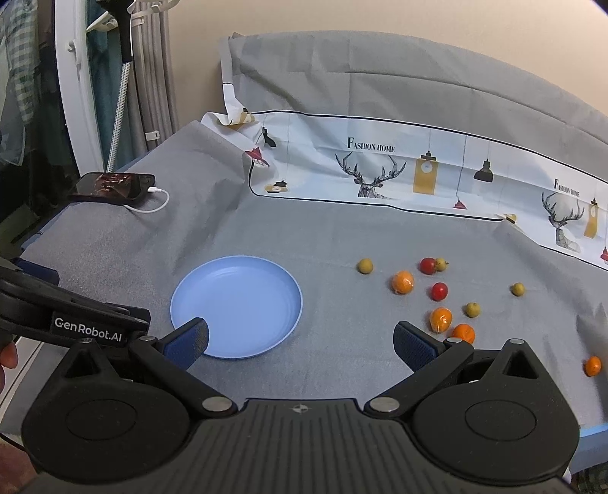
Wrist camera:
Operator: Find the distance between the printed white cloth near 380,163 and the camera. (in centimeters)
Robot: 71.1 cm from the camera.
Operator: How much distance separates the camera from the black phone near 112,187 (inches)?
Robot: 14.9 in.
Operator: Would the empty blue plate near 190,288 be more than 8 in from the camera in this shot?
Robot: yes
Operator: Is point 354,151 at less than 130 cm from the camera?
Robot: yes
